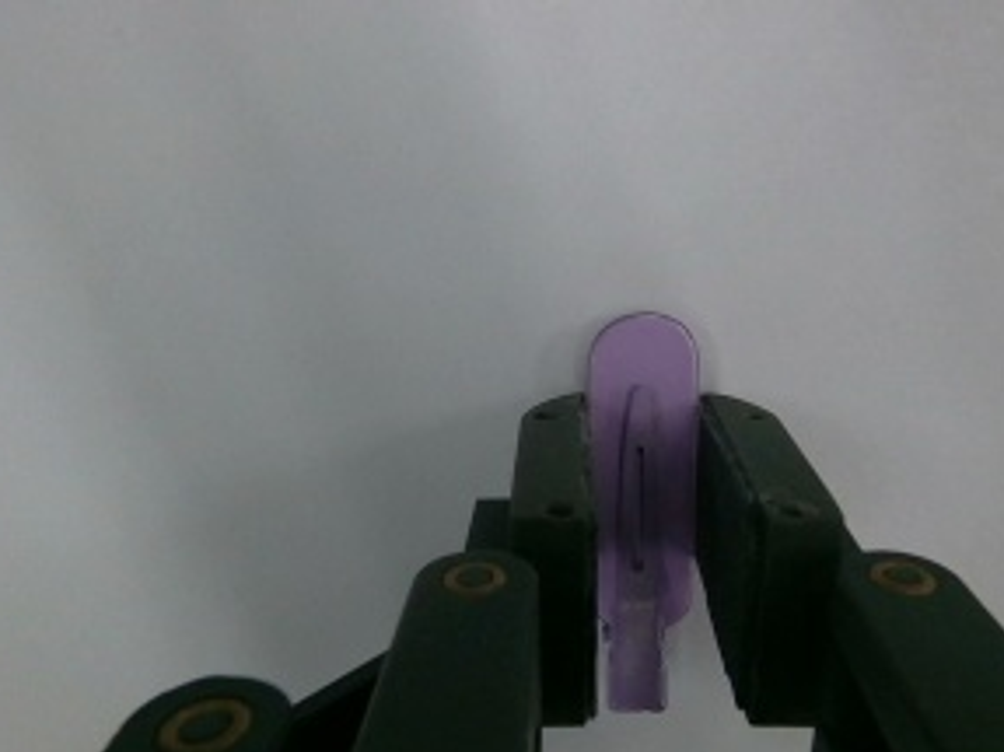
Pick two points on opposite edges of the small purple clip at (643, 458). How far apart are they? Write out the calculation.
Actual span: about 5.0 cm
Endpoints: (643, 316), (643, 708)
Apparent span = 708 - 316 = 392 px
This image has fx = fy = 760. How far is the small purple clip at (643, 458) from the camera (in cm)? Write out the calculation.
Distance = focal length * actual span / apparent span = 760 * 5.0 / 392 = 9.7 cm
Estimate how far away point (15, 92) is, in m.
0.102
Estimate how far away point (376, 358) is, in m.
0.108
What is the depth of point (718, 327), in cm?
10.7
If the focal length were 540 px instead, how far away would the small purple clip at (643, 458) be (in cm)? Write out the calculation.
Distance = focal length * actual span / apparent span = 540 * 5.0 / 392 = 6.9 cm
